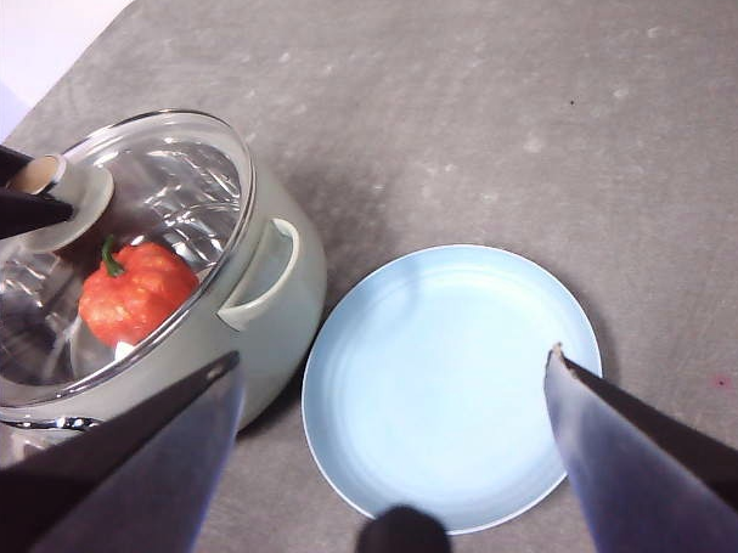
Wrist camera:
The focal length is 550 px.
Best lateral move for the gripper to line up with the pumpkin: left.
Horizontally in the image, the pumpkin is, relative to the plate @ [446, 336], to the left.
